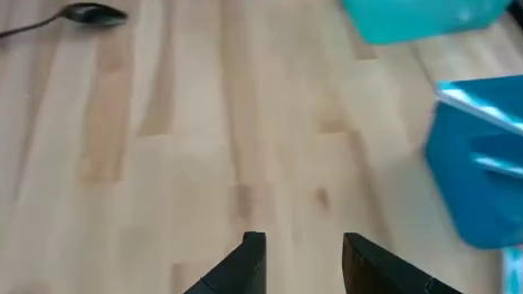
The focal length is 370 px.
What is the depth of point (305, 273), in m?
0.277
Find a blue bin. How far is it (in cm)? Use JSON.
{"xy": [396, 15], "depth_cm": 38.1}
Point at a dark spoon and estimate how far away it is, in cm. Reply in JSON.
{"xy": [93, 13], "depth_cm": 41.2}
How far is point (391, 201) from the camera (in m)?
0.309
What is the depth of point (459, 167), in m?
0.273
